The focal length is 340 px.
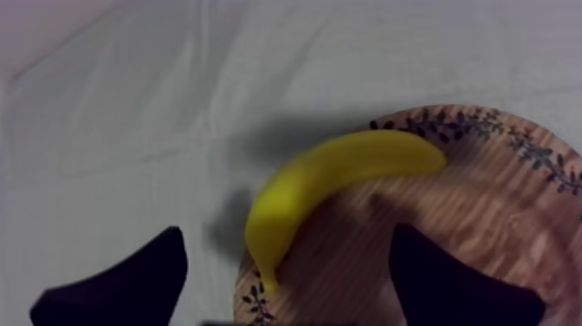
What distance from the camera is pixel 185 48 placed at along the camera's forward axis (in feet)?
0.969

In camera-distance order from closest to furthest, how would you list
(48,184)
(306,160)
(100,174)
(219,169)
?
(306,160), (219,169), (100,174), (48,184)

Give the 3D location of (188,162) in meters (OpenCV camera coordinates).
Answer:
(-0.096, -0.001, 0.278)

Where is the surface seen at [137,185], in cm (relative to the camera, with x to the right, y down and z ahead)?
(-15.5, 2.0, 29.4)

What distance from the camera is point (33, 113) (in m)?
0.379

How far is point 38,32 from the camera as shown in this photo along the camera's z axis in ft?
1.123

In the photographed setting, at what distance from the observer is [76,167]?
0.327 m

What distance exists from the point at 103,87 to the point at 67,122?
0.076 metres

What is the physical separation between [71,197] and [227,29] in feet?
0.856

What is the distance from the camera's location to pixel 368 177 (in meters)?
0.216

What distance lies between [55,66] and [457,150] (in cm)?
50.0

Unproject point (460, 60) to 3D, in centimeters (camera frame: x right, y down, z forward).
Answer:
(11.9, -7.7, 22.1)

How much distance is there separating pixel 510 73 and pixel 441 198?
0.109 meters

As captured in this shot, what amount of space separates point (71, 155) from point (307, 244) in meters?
0.301

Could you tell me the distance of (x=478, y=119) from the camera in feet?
0.675

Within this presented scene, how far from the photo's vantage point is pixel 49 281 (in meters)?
0.328

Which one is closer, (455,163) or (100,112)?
(455,163)

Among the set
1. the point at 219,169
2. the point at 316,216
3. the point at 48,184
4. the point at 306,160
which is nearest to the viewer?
the point at 306,160

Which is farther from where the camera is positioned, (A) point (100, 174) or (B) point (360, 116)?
(A) point (100, 174)

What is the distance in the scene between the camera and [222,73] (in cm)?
27.9

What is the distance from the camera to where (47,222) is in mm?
339

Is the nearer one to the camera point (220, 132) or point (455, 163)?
point (455, 163)

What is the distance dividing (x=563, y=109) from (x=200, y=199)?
0.298 m
